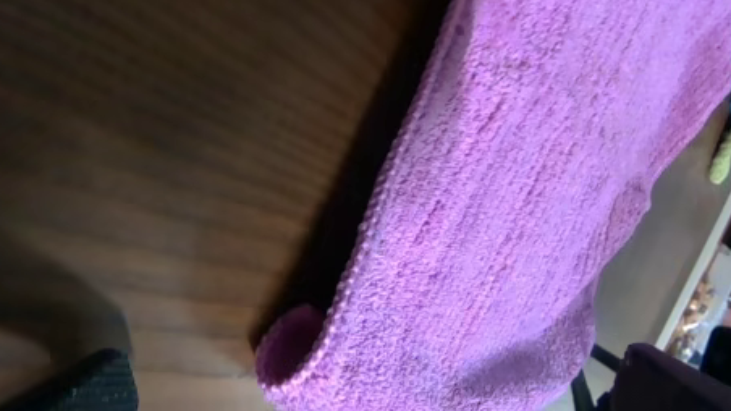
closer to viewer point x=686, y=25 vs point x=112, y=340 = point x=112, y=340
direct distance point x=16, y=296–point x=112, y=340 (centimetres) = 2
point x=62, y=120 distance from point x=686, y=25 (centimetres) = 31
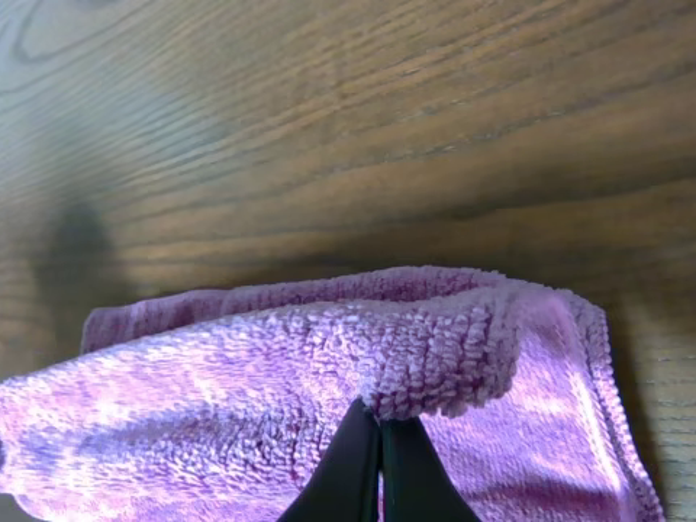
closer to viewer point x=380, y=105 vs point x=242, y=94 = point x=380, y=105
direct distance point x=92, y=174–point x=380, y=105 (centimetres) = 23
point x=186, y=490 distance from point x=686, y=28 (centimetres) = 24
